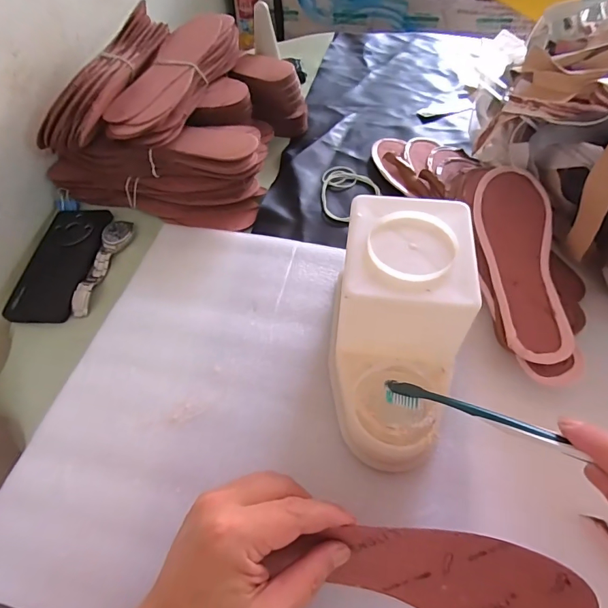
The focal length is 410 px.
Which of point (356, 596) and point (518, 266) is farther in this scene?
point (518, 266)

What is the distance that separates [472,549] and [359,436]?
0.328ft

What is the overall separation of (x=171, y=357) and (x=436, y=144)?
44.3 centimetres

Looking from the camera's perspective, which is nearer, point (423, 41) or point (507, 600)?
point (507, 600)

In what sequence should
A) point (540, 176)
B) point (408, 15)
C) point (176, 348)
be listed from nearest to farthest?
point (176, 348) < point (540, 176) < point (408, 15)

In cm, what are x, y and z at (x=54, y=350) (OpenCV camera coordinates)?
(-26.5, 4.9, 43.4)

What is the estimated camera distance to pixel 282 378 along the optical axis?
37.9 centimetres

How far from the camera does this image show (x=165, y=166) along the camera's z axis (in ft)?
1.61

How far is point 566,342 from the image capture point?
35.4cm

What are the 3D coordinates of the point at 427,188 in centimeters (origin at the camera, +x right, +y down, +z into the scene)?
(15.2, -14.2, 50.5)

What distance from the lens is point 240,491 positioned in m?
0.27

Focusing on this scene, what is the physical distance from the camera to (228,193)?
49.5 cm

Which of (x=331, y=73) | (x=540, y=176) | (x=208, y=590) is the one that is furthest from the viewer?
(x=331, y=73)

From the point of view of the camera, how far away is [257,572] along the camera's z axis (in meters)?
0.23

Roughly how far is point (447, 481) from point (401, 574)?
0.266 ft

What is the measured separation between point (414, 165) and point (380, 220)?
0.24 metres

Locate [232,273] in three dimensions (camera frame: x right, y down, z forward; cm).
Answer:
(-7.7, -3.3, 44.2)

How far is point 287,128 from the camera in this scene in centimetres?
58.1

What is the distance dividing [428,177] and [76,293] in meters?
0.43

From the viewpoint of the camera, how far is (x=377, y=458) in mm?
310

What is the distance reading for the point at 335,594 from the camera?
0.28 meters

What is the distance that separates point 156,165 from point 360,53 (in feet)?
1.52

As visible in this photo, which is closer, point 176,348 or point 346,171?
point 176,348
